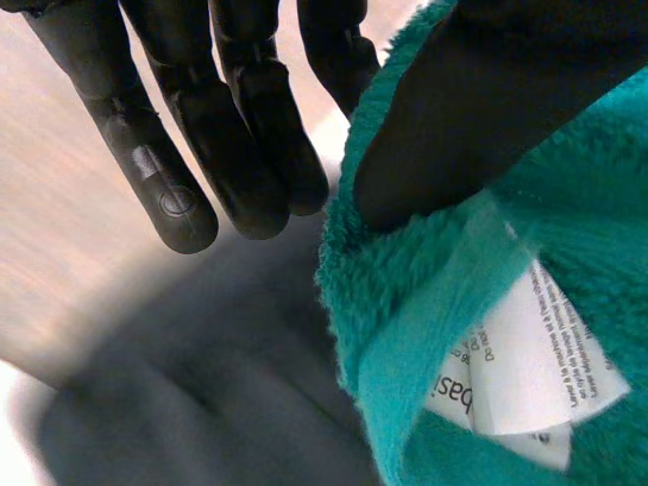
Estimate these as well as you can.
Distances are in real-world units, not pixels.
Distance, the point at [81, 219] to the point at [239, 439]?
Around 43.8 cm.

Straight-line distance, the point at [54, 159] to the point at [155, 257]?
Around 15.7 cm.

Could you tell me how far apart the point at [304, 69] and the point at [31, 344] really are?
Around 47.2 cm.

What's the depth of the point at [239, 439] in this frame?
Around 19.0 cm.

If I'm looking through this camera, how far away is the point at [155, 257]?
Around 57.4 cm.

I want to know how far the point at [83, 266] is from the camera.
Around 54.8 cm.

